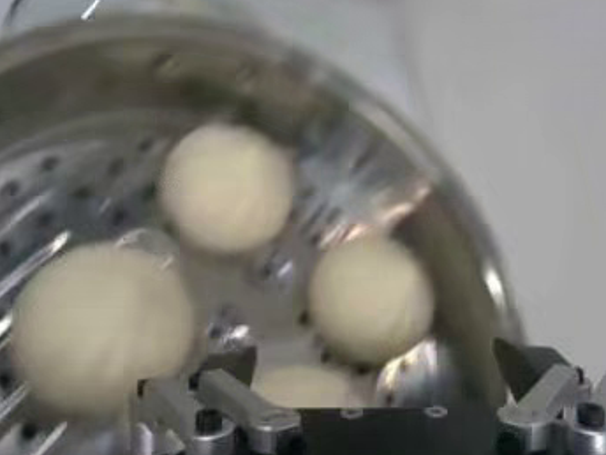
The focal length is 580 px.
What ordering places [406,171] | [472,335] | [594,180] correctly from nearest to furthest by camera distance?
[472,335]
[406,171]
[594,180]

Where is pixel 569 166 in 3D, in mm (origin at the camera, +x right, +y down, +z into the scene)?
(261, -60, 546)

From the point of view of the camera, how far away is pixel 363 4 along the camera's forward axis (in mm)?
799

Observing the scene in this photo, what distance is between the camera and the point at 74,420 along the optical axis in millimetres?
259

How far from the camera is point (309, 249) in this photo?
350mm

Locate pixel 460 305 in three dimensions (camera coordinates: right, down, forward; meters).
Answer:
(0.090, 0.045, 0.326)

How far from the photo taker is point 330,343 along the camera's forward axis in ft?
1.031

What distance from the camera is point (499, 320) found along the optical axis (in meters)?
0.305

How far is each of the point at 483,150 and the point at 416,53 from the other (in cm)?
19.8

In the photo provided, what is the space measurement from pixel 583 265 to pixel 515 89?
21.1 cm

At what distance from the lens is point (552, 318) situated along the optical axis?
1.793 feet

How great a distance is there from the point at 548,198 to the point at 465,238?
0.281m

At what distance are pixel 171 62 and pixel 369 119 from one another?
118 millimetres

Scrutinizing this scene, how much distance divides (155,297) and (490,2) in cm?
57.4

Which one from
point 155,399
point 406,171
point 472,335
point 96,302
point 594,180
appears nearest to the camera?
point 155,399

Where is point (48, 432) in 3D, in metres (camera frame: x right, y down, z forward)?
(-0.107, 0.086, 0.254)

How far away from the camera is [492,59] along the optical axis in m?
0.648

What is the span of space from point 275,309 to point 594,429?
203mm

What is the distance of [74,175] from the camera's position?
1.059 ft

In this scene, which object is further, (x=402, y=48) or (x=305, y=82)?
(x=402, y=48)

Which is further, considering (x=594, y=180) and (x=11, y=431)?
(x=594, y=180)

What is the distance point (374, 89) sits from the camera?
2.333ft
